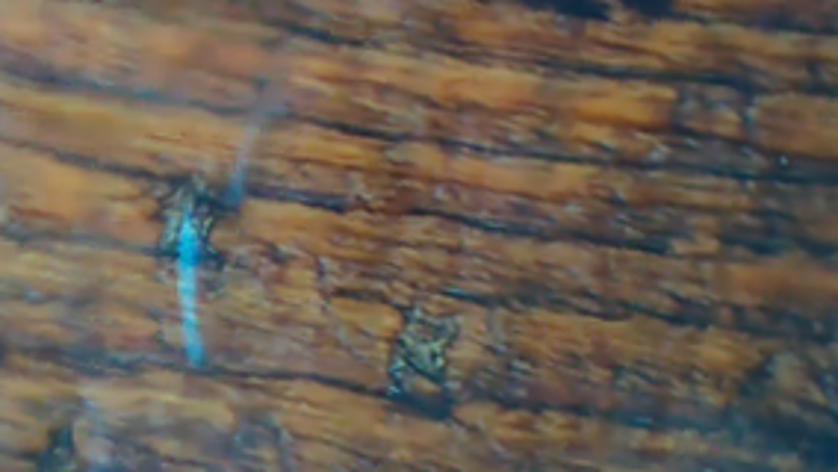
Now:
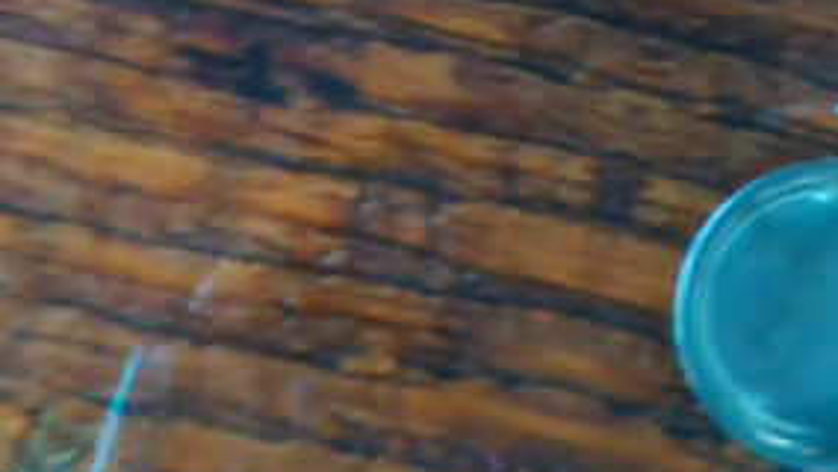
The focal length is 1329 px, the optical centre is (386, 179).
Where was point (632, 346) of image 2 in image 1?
out of view
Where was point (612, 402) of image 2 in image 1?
out of view
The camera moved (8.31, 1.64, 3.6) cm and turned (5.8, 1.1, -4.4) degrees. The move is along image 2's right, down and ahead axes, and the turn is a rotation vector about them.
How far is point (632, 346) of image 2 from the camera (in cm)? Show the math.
In image 1: out of view, so can't triangulate
Depth by eye ~ 34.9 cm
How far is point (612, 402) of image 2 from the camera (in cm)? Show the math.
In image 1: out of view, so can't triangulate
Depth by eye ~ 34.9 cm
